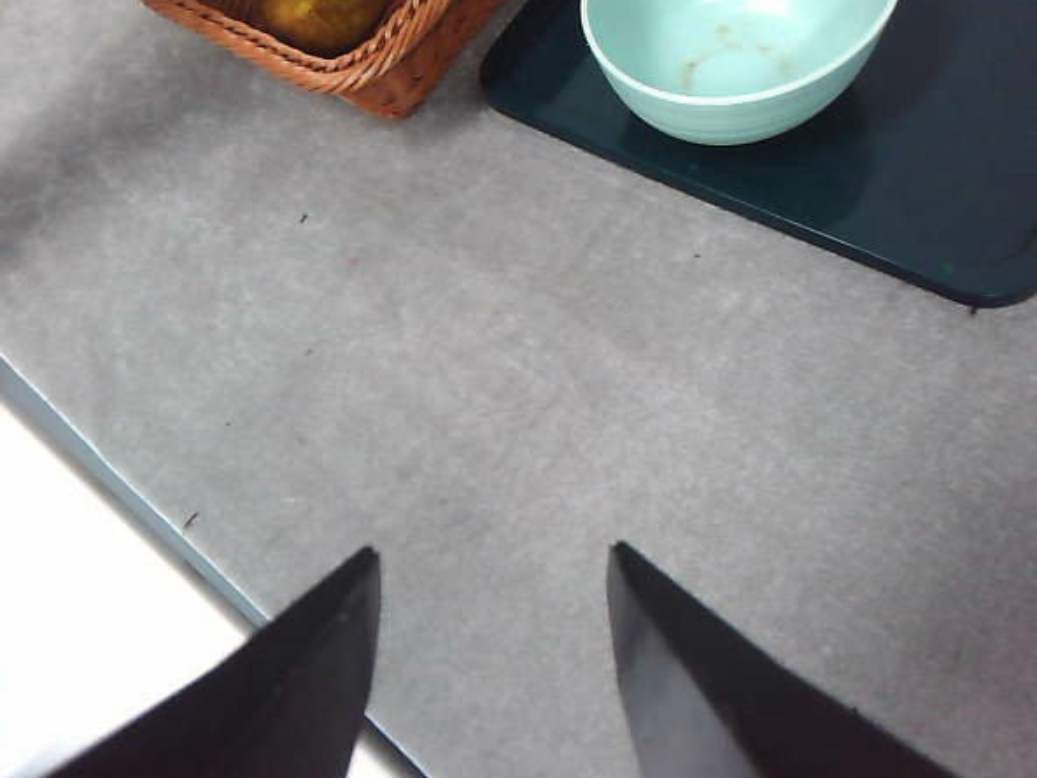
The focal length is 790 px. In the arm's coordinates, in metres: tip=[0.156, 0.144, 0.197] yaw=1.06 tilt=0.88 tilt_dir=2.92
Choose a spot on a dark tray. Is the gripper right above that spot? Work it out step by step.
Dark tray: pixel (910, 181)
Going straight down, the gripper lands at: (656, 686)
Gap right in the picture ≈ 0.117 m
Gap up in the picture ≈ 0.184 m
Picture right, in the arm's axes = (cos(yaw), sin(yaw)) = (cos(1.06), sin(1.06)) = (0.489, 0.872)
Picture up, in the arm's axes = (-sin(yaw), cos(yaw)) = (-0.872, 0.489)
Move = gap right × picture right + gap up × picture up = 0.117 × (0.489, 0.872) + 0.184 × (-0.872, 0.489) = (-0.103, 0.192) m
Goal = tip + move = (0.156, 0.144) + (-0.103, 0.192) = (0.053, 0.336) m
Length of the move = √((-0.103)² + 0.192²) = 0.218 m
Lined up (within 0.02 m)? 0.218 ≥ 0.02, so no
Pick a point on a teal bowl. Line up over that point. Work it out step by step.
Teal bowl: pixel (719, 51)
Going straight down, the gripper lands at: (656, 686)
Gap right in the picture ≈ 0.055 m
Gap up in the picture ≈ 0.270 m
Picture right, in the arm's axes = (cos(yaw), sin(yaw)) = (cos(1.06), sin(1.06)) = (0.489, 0.872)
Picture up, in the arm's axes = (-sin(yaw), cos(yaw)) = (-0.872, 0.489)
Move = gap right × picture right + gap up × picture up = 0.055 × (0.489, 0.872) + 0.270 × (-0.872, 0.489) = (-0.209, 0.180) m
Goal = tip + move = (0.156, 0.144) + (-0.209, 0.180) = (-0.053, 0.324) m
Length of the move = √((-0.209)² + 0.180²) = 0.276 m
Already lined up (within 0.02 m)? 0.276 ≥ 0.02, so no
